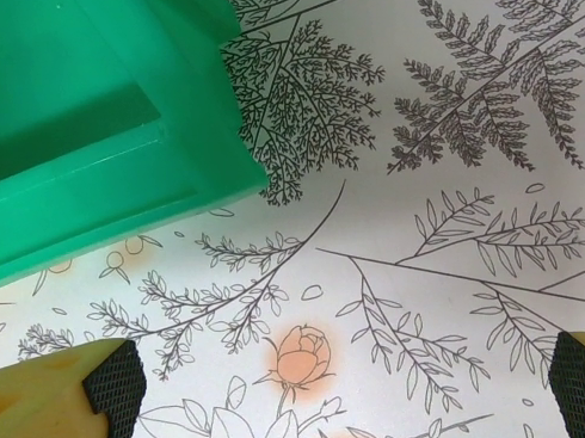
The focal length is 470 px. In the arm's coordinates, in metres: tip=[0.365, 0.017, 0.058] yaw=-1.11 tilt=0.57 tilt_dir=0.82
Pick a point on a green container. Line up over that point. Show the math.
Green container: at (97, 113)
Where the gripper would land: (379, 313)
Offset right in the picture ~ -0.095 m
Offset up in the picture ~ 0.065 m
Picture right, in the arm's axes = (cos(yaw), sin(yaw)) = (cos(-1.11), sin(-1.11)) = (0.445, -0.896)
Picture up, in the arm's axes = (-sin(yaw), cos(yaw)) = (0.896, 0.445)
Move = offset right * picture right + offset up * picture up = -0.095 * (0.445, -0.896) + 0.065 * (0.896, 0.445) = (0.016, 0.114) m
New position = tip + move = (0.365, 0.017) + (0.016, 0.114) = (0.381, 0.131) m
Distance to move = sqrt(0.016**2 + 0.114**2) = 0.115 m
Already lined up (within 0.02 m)? 0.115 >= 0.02, so no
